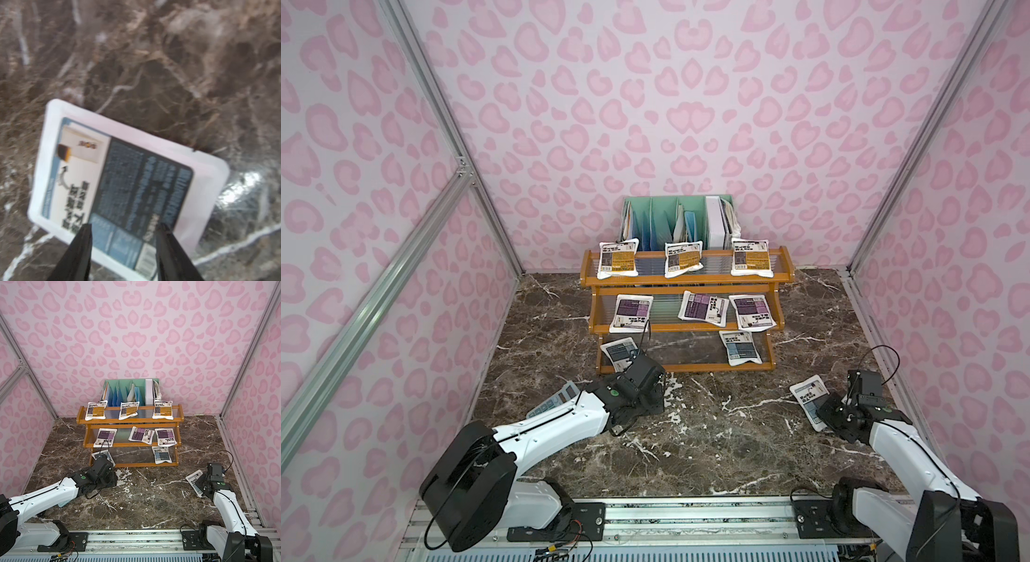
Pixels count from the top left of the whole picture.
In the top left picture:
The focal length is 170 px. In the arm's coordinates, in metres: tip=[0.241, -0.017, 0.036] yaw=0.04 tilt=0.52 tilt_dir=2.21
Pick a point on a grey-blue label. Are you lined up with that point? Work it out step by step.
Grey-blue label: at (118, 173)
Spot straight below the gripper: (132, 217)
Offset right in the image ≈ -0.010 m
Offset up in the image ≈ 0.026 m
Image right, in the arm's axes = (cos(yaw), sin(yaw)) = (cos(0.04), sin(0.04)) = (0.999, 0.040)
Image up, in the arm's axes = (-sin(yaw), cos(yaw)) = (-0.040, 0.999)
Move = offset right · image right + offset up · image up = -0.010 · (0.999, 0.040) + 0.026 · (-0.040, 0.999) = (-0.011, 0.026) m
Goal = tip + move = (0.241, -0.017) + (-0.011, 0.026) = (0.230, 0.009) m
Distance to move = √((-0.011)² + 0.026²) = 0.028 m
Lined up (within 0.02 m)? 0.028 ≥ 0.02, so no
